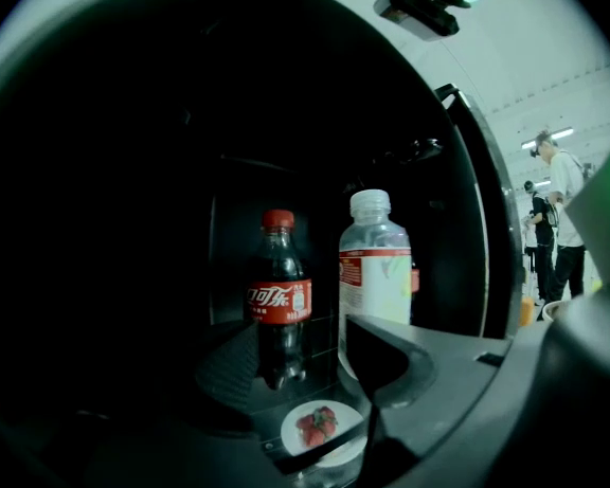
Operator: Find the cola bottle and give the pixel. Answer in JSON.
Robot: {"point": [280, 293]}
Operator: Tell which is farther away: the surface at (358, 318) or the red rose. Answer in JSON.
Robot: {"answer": null}
Operator: Locate a white cap with one point. Answer in JSON.
Robot: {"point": [370, 201]}
Operator: What's the depth of the surface at (397, 267) in this frame? Use cm. No need to be exact. Answer in JSON.
Robot: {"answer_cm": 12}
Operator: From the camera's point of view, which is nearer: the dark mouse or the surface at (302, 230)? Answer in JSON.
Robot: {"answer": null}
Operator: At what distance from the camera does the surface at (432, 273) appear? Use cm. No need to be exact. Answer in JSON.
Robot: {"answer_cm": 19}
